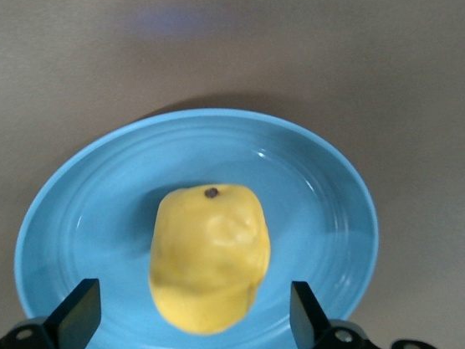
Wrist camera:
[request] For the potato to end up at the blue plate near column 318, row 211, does it shift right or left?
[A] right [B] left
[reply] A
[request] Would the gripper fingertips undershoot the blue plate near column 318, row 211 given a forward move of 6 centimeters?
[A] No [B] Yes
[reply] A
